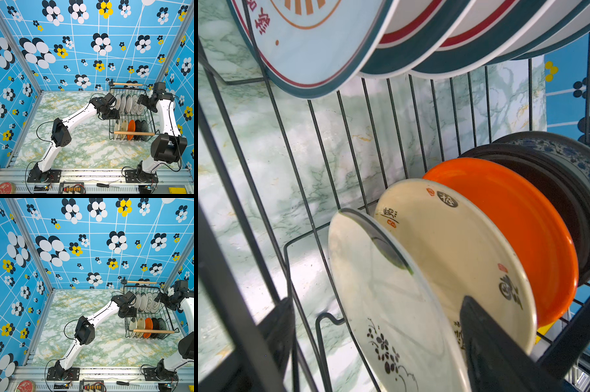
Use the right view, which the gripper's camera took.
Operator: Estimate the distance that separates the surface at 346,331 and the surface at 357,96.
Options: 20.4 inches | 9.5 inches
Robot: 9.5 inches
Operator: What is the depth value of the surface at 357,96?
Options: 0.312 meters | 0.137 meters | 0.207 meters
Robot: 0.207 meters
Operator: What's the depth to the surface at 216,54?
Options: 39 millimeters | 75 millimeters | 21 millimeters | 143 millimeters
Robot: 143 millimeters
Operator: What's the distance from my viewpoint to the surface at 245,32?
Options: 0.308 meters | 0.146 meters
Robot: 0.146 meters
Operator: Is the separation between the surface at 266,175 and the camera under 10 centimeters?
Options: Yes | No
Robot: No
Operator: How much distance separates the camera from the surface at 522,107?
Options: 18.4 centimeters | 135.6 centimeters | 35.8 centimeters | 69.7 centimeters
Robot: 35.8 centimeters
